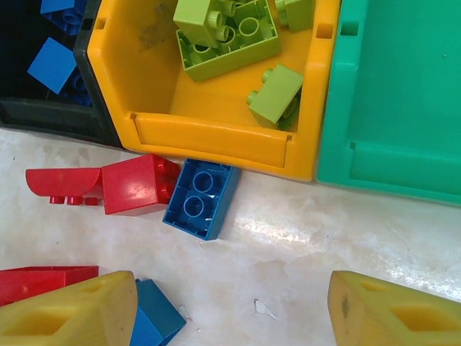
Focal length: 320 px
If the robot shifts sideways to the camera's left, does it go toward or away from the blue brick seen at (158, 322)?
A) away from B) toward
=> B
Mirror this picture across its horizontal midline: is the blue brick seen at (158, 322) now right or left of centre?
A) left B) right
=> A
Trimming the picture strip by strip from its top, does the blue lego seen at (206, 186) survive longer than the blue brick seen at (158, 322)?
A) yes B) no
=> B
Which of the blue brick seen at (158, 322) or the blue lego seen at (206, 186) sits with a smaller gap to the image's upper border?
A) the blue brick B) the blue lego
=> B
If this photo were rotated 180 degrees, would the green container seen at (408, 126) end up left of centre?
A) yes B) no
=> A
